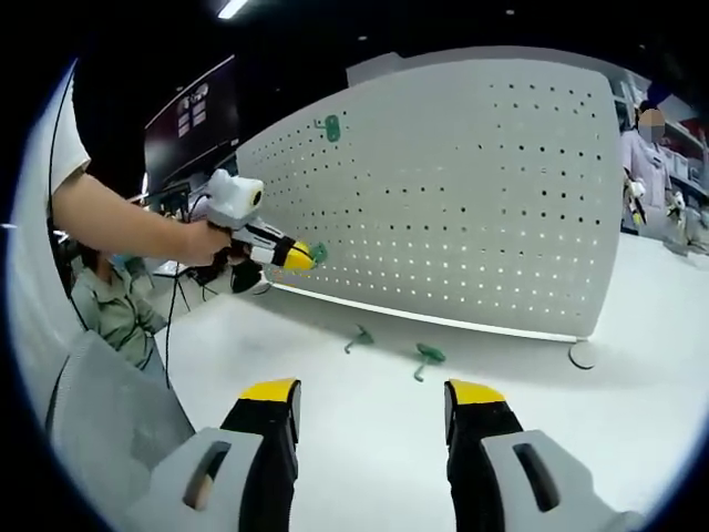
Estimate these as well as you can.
Tell me the depth offset from the spot at pixel (x=306, y=326) to the spot at pixel (x=216, y=304). Give it in inches.

5.4

Tell me the depth offset from the spot at pixel (x=443, y=378) to the spot at pixel (x=353, y=172). Give it in inches.

2.8

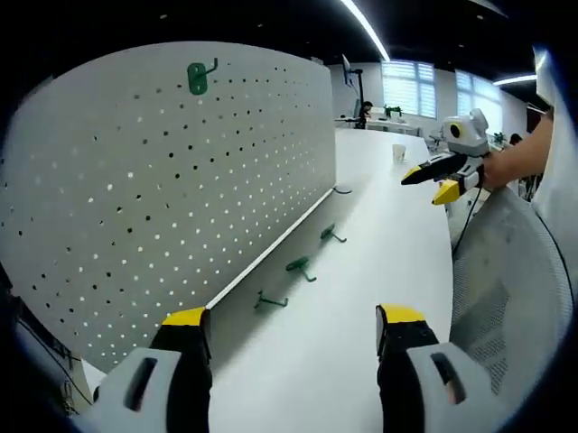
Tell me the depth offset from the spot at pixel (x=372, y=113) to the spot at pixel (x=415, y=110). Give it in inches.

28.1

